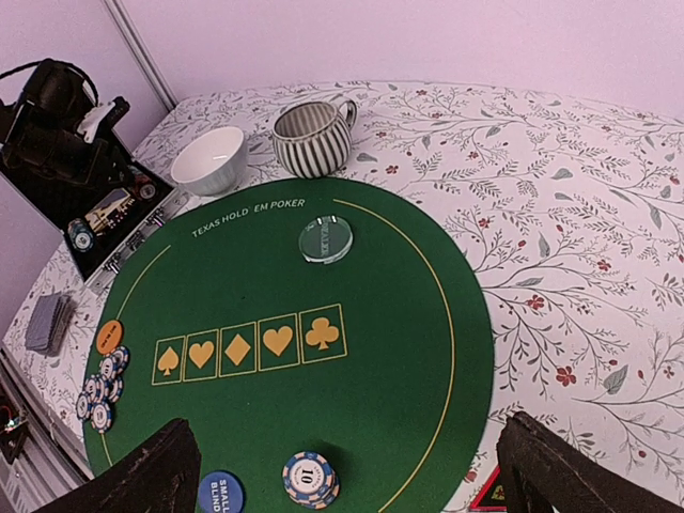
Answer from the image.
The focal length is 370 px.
how far is the orange disc at <110, 336> off the gripper centerline, left or right?
1: left by 11.9 inches 2: right by 11.9 inches
Answer: 1: left by 11.9 inches
how far is the blue disc at <221, 494> off the gripper centerline, left or right?
1: left by 4.3 inches 2: right by 4.3 inches
Answer: 1: left by 4.3 inches
What forward advance puts the fingertips level with the orange disc at <110, 336>?
1: 17.5 inches 2: 30.3 inches 3: 10.1 inches
Answer: 3: 10.1 inches
How far away from the viewer does the blue disc at <221, 494> sit?
1: 21.3 inches 2: 10.3 inches
Answer: 2: 10.3 inches
How much up-down offset separates the blue disc at <221, 494> from the TCP's approach line in the tool frame?
1: up by 8.5 inches 2: down by 8.5 inches
Answer: 2: down by 8.5 inches
